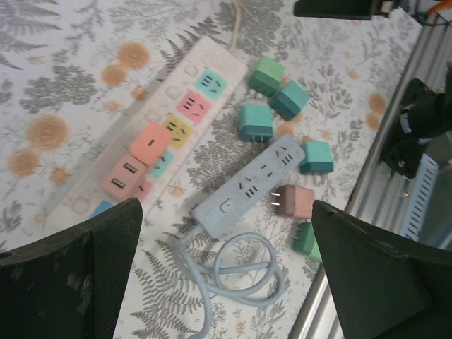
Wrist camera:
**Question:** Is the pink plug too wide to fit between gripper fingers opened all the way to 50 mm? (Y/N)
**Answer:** N

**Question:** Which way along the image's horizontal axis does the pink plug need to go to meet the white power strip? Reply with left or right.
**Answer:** right

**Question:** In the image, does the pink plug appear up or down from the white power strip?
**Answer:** down

